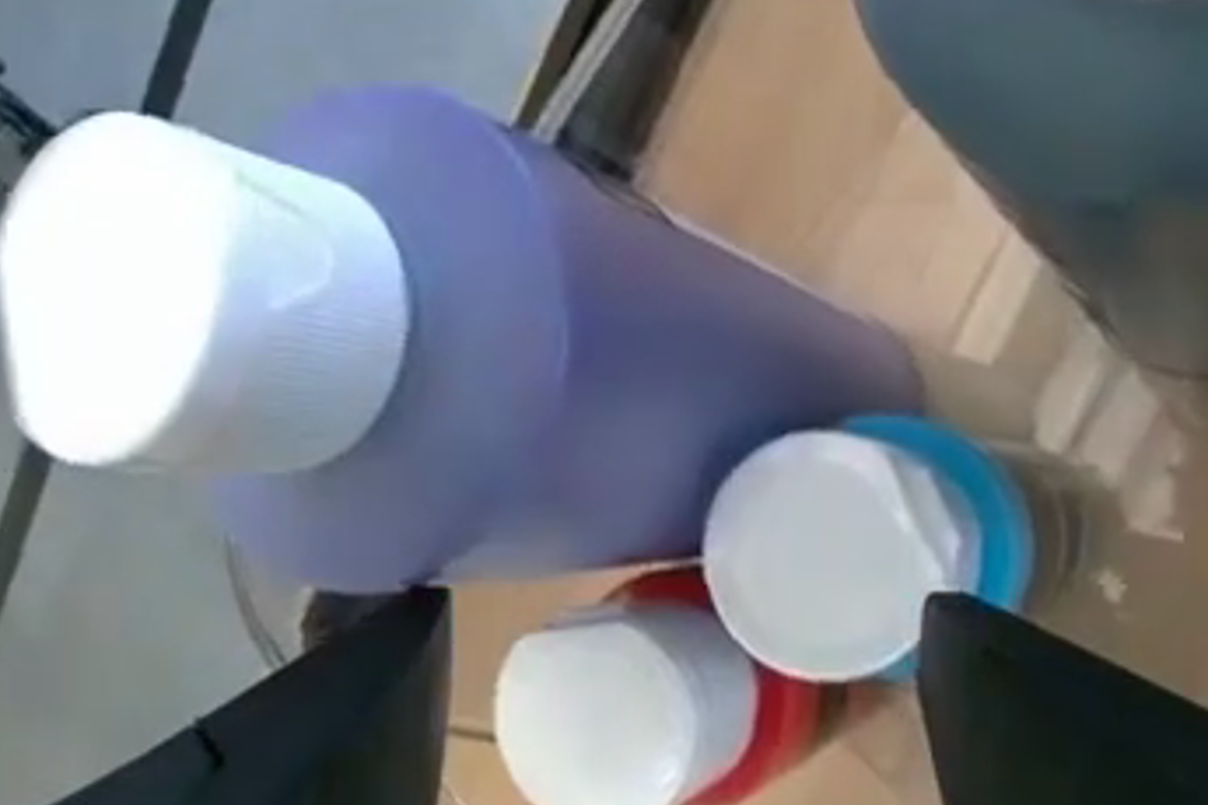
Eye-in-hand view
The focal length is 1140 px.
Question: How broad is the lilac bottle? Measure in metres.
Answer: I'd estimate 0.047 meters.

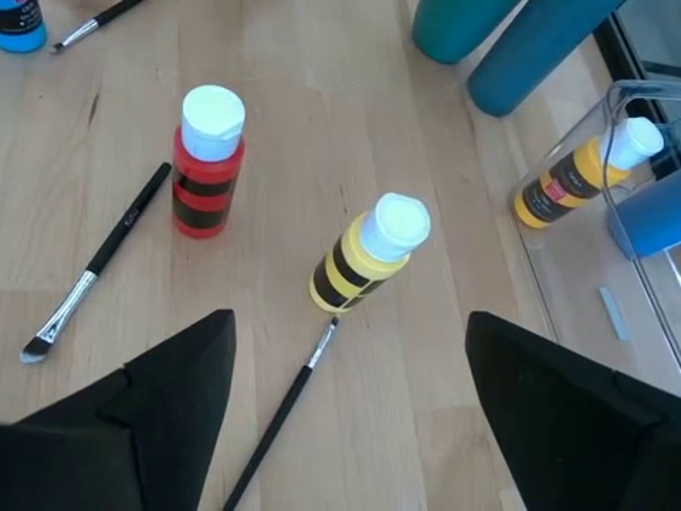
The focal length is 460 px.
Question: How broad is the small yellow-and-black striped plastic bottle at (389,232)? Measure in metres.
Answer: I'd estimate 0.031 meters.

